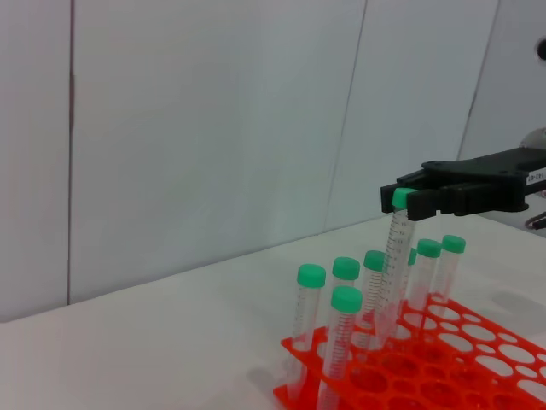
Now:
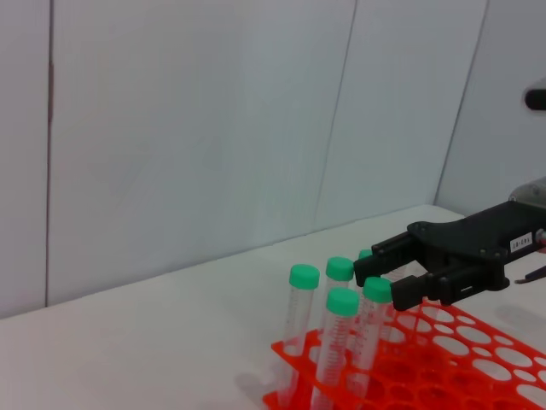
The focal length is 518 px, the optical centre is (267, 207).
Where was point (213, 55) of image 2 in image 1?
[225, 62]
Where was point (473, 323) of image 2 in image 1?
[479, 321]
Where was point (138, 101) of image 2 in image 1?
[154, 107]
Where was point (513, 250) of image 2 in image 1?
moved
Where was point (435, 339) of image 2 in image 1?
[440, 336]
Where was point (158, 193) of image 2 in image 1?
[173, 195]
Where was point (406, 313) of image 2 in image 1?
[412, 311]
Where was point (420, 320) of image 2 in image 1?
[426, 318]
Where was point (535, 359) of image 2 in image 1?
[538, 357]
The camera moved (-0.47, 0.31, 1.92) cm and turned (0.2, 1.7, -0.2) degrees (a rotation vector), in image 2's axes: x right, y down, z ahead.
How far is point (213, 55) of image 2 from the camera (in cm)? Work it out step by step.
In image 1: (225, 62)
Lens distortion: small
Corrected for the turn = (225, 62) rotated by (-0.2, -1.7, 0.2) degrees = (210, 63)
Parallax in y = 63 - 55 = 8 px, too small to triangulate
Depth ≈ 54.1 cm
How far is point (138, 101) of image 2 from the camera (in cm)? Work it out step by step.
In image 1: (154, 107)
Lens distortion: small
Corrected for the turn = (154, 107) rotated by (-0.2, -1.7, 0.2) degrees = (138, 108)
Parallax in y = 108 - 101 = 7 px, too small to triangulate
Depth ≈ 49.9 cm
